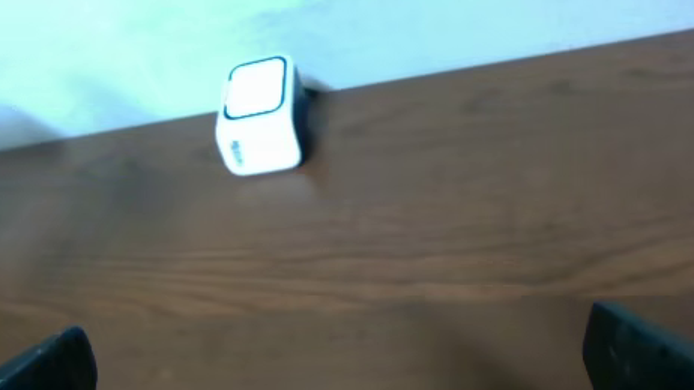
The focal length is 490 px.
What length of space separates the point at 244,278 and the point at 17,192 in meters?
0.452

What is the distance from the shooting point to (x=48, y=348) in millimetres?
79

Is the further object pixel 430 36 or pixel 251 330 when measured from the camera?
pixel 430 36

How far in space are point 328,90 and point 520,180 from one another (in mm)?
305

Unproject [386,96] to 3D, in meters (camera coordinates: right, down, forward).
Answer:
(0.048, -0.121, 0.598)

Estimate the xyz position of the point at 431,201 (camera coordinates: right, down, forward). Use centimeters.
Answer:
(7.5, 0.6, 44.0)

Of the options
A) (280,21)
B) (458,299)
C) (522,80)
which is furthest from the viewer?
(280,21)

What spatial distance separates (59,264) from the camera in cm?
51.1

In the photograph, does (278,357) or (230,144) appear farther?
(230,144)

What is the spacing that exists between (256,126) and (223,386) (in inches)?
10.27

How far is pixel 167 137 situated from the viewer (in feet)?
2.208

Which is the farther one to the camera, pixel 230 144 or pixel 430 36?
pixel 430 36

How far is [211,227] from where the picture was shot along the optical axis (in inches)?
19.40

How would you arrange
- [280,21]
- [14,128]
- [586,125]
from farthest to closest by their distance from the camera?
[14,128]
[280,21]
[586,125]

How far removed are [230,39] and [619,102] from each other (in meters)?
0.449

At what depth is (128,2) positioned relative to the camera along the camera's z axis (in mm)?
600

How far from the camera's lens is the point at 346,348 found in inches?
13.73

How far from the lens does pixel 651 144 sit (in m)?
0.425

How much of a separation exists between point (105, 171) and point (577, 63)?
0.600 metres

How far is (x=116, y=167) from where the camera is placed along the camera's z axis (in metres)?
0.646

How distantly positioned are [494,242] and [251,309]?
0.662 feet

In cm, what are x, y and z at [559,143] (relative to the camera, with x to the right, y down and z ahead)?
(19.5, -4.8, 45.4)

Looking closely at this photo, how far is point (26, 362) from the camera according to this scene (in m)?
0.074
